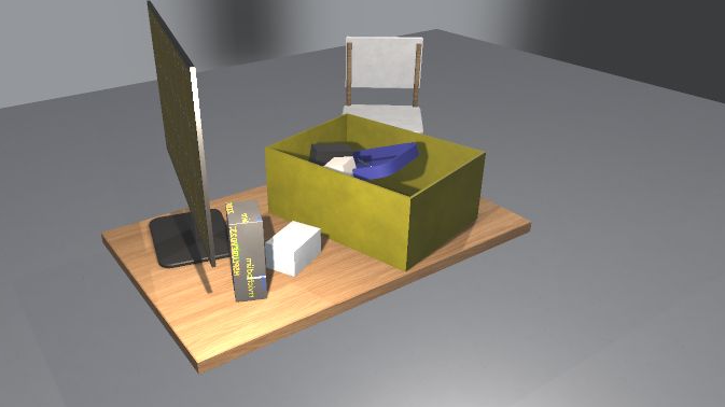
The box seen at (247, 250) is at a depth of 3.8 feet.
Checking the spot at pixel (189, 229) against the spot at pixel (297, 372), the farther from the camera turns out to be the spot at pixel (297, 372).
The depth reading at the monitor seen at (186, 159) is 3.9 feet.
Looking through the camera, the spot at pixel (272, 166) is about 4.8 feet away.
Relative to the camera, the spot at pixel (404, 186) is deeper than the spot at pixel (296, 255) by 1.2 feet.
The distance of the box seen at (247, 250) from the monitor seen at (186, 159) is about 0.7 feet.
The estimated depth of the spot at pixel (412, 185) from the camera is 5.3 feet.
